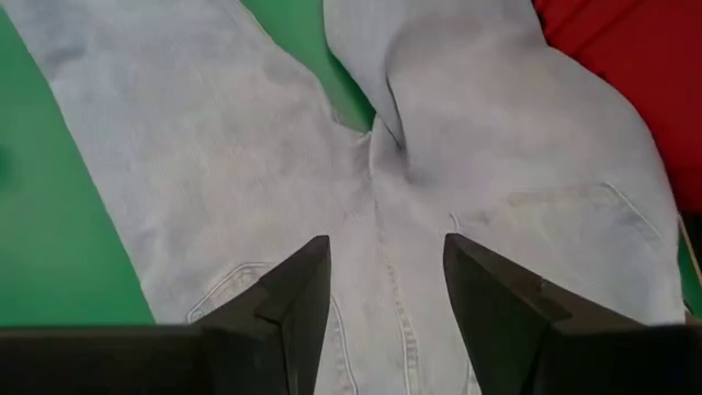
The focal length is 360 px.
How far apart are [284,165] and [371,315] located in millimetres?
171

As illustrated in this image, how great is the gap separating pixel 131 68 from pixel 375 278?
0.336 meters

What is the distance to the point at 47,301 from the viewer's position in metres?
0.345

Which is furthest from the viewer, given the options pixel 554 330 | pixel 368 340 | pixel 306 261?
pixel 368 340

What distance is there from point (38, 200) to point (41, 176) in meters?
0.025

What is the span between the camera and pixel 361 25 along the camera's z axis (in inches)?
14.60

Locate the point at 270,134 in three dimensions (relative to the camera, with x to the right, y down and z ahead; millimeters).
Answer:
(-84, -67, 370)

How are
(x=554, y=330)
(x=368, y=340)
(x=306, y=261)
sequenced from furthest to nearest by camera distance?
(x=368, y=340) → (x=306, y=261) → (x=554, y=330)

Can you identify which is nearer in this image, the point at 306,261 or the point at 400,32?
the point at 306,261

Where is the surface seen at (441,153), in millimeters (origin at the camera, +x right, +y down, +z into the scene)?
(88, -44, 345)

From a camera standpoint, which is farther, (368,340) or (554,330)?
(368,340)

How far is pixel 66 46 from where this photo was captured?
1.243ft

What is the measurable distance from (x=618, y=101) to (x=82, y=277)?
551mm

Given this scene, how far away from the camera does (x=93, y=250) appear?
0.353 metres

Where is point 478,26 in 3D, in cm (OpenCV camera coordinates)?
(13.5, -18.2, 37.4)

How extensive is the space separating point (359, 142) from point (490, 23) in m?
0.190

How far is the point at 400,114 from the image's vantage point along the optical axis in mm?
352

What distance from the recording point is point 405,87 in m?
0.356

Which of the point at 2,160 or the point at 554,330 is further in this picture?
the point at 2,160

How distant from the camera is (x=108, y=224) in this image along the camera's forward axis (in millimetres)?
356

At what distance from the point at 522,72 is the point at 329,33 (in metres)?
0.206

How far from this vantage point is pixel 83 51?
0.378m

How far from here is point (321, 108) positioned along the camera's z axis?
37.7 centimetres
